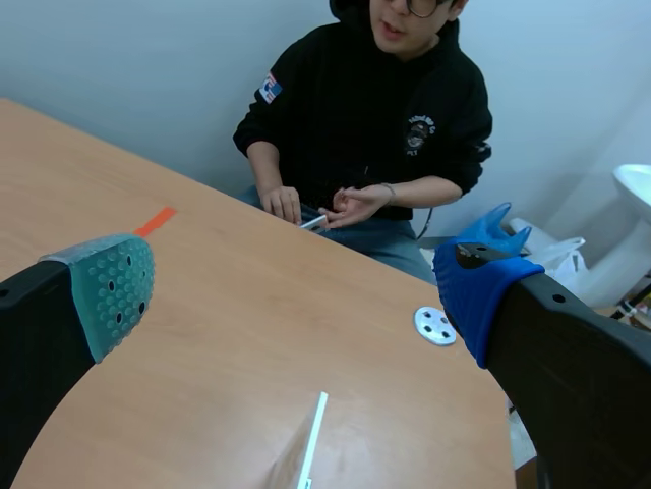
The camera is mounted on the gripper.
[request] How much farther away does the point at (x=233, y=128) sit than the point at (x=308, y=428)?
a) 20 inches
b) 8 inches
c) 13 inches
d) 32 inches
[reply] d) 32 inches
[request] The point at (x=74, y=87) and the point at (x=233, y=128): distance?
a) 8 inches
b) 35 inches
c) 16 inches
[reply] c) 16 inches
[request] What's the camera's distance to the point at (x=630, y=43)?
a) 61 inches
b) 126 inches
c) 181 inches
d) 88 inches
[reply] a) 61 inches
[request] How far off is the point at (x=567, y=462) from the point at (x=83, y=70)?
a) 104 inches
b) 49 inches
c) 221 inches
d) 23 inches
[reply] b) 49 inches
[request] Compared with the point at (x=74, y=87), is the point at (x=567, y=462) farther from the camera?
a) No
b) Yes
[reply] a) No
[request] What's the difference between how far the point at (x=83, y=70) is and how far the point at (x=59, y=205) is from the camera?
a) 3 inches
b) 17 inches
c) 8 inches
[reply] b) 17 inches
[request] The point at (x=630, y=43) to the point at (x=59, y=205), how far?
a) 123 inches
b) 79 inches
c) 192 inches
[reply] b) 79 inches
